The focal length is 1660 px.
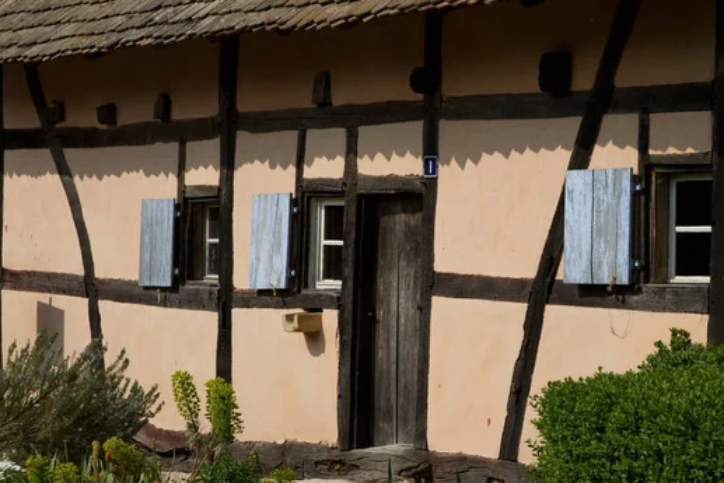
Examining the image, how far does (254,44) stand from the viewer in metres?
13.8

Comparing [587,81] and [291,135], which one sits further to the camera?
[291,135]

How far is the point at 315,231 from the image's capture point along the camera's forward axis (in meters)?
13.4

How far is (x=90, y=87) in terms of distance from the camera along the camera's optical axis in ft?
51.8

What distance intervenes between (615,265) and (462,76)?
203 cm

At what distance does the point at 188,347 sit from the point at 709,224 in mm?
5551

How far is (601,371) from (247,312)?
4296mm

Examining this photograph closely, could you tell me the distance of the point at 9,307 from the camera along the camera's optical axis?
55.9 feet

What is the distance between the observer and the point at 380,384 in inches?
511

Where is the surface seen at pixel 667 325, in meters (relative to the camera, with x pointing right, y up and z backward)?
(1.94, -0.53, -10.53)

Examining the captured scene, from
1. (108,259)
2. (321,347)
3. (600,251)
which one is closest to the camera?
(600,251)

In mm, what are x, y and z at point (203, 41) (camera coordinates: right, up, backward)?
(-1360, 1722, -14314)

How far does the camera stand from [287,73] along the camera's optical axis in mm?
13500

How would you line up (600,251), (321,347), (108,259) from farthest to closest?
(108,259) → (321,347) → (600,251)

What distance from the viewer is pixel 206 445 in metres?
9.67

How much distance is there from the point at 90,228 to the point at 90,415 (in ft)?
12.1

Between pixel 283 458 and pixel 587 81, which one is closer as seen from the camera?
pixel 587 81

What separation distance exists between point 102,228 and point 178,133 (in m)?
1.50

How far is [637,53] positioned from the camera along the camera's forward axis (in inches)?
424

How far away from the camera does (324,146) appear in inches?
517

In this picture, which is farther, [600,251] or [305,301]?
[305,301]

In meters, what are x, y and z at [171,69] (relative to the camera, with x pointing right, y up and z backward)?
(-1.69, 1.53, -14.76)

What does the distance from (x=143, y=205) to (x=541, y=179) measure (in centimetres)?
476
